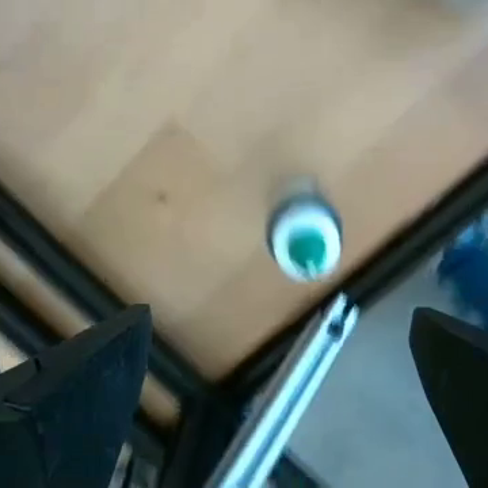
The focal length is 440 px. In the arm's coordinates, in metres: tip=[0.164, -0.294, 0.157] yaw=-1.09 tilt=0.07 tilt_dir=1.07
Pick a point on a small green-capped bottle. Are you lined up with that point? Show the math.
Small green-capped bottle: pixel (305, 244)
Spot straight below the gripper: (271, 242)
Offset right in the image ≈ 0.014 m
Offset up in the image ≈ 0.001 m
Image right, in the arm's axes = (cos(yaw), sin(yaw)) = (cos(-1.09), sin(-1.09)) = (0.462, -0.887)
Image up, in the arm's axes = (-sin(yaw), cos(yaw)) = (0.887, 0.462)
Move = offset right · image right + offset up · image up = 0.014 · (0.462, -0.887) + 0.001 · (0.887, 0.462) = (0.007, -0.012) m
Goal = tip + move = (0.164, -0.294) + (0.007, -0.012) = (0.171, -0.306) m
Distance to move = √(0.007² + (-0.012)²) = 0.014 m
Lined up (within 0.02 m)? 0.014 < 0.02, so yes
